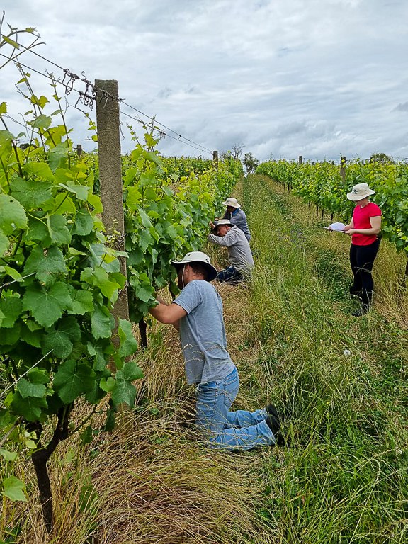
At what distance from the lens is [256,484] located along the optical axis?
8.36ft

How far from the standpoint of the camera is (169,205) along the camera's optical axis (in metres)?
3.35

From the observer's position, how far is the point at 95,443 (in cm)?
264

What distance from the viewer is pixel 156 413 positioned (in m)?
2.88

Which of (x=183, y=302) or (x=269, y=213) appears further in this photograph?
(x=269, y=213)

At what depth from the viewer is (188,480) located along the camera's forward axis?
93.9 inches

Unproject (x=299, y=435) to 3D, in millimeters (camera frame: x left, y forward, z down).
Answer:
(-624, 3008, 1069)

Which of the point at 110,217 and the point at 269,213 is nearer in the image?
the point at 110,217

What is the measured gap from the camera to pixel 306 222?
1164 centimetres

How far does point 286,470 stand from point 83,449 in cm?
109

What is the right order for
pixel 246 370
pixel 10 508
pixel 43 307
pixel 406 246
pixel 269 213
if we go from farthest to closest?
pixel 269 213, pixel 406 246, pixel 246 370, pixel 10 508, pixel 43 307

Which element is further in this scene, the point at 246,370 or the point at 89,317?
the point at 246,370

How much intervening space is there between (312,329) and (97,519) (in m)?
2.60

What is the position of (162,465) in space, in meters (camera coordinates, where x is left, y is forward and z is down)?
(0.22, 2.44, 1.03)

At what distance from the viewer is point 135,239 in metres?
2.75

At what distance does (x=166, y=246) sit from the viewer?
137 inches

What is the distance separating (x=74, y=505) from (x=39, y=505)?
0.18 meters

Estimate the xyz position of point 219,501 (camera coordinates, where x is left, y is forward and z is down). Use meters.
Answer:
(-0.08, 2.30, 1.15)

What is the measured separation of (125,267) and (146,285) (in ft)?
0.91

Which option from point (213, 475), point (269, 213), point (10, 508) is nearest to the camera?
point (10, 508)

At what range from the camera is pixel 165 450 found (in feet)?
8.48

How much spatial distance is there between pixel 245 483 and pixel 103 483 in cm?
79

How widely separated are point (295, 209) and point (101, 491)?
1308 cm
